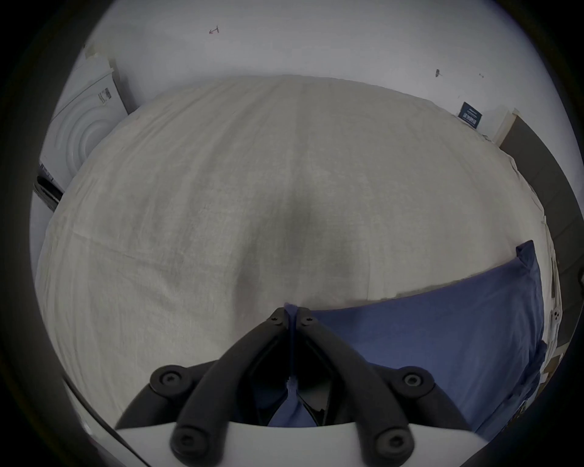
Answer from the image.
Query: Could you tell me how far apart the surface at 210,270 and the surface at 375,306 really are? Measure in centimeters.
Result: 13.3 cm.
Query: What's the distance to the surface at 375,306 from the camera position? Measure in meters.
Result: 0.116 m.
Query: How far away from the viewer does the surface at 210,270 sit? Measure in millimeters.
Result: 126 mm.
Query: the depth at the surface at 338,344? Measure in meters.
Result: 0.066 m.
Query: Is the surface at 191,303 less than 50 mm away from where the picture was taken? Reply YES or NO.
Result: NO.
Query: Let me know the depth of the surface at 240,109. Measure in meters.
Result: 0.264 m.
